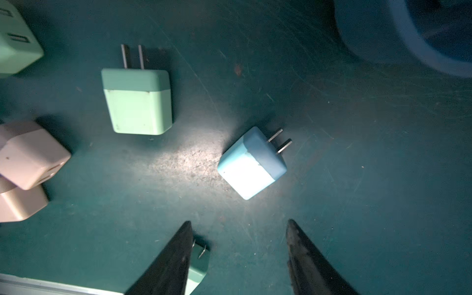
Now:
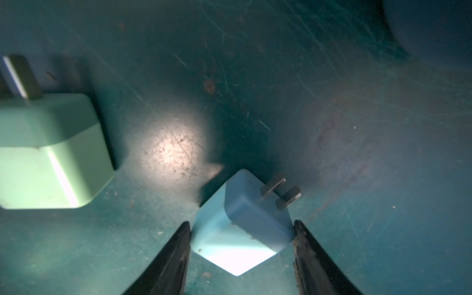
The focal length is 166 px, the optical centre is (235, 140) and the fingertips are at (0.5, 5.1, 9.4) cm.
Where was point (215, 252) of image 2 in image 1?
[233, 175]
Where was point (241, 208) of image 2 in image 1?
[254, 142]
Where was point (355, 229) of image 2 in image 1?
[335, 184]
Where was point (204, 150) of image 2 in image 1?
[231, 112]
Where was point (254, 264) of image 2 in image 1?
[259, 189]
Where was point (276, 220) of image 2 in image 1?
[276, 156]
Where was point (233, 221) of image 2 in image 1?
[248, 150]
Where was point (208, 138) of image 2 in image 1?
[234, 104]
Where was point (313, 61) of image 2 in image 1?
[300, 58]
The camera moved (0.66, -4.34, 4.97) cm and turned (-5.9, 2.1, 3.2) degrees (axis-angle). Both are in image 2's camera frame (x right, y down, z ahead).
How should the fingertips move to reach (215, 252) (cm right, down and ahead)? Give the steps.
In image 1: (233, 175)
Lens distortion: small
With the camera's turn undone = (233, 175) rotated by (5.9, -2.1, -3.2) degrees = (228, 158)
Parallax in y = 158 - 252 = -94 px
Pixels from centre = 158 - 140 = 18 px
Depth = (focal length × move down - pixels from centre × move ahead) / parallax = (166 × (-4.34) - 18 × 4.97) / (-94) = (-720.44 - 89.46) / (-94) = -809.9 / (-94) = 8.6 cm
Right of the camera ≈ -1.1 cm
Down from the camera ≈ 5.4 cm
Offset = (right, down, depth) - fingertips = (-1.1, 5.4, 8.6) - (0.5, 5.1, 9.4) = (-1.6, 0.3, -0.8) cm
Between the fingers? yes
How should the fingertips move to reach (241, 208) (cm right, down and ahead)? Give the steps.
In image 1: (254, 142)
Lens distortion: small
With the camera's turn undone = (254, 142) rotated by (5.9, -2.1, -3.2) degrees = (248, 124)
Parallax in y = 124 - 208 = -84 px
Pixels from centre = 124 - 140 = -16 px
Depth = (focal length × move down - pixels from centre × move ahead) / parallax = (166 × (-4.34) - (-16) × 4.97) / (-84) = (-720.44 - (-79.52)) / (-84) = -640.92 / (-84) = 7.6 cm
Right of the camera ≈ 0.3 cm
Down from the camera ≈ 2.9 cm
Offset = (right, down, depth) - fingertips = (0.3, 2.9, 7.6) - (0.5, 5.1, 9.4) = (-0.2, -2.2, -1.8) cm
Between the fingers? no
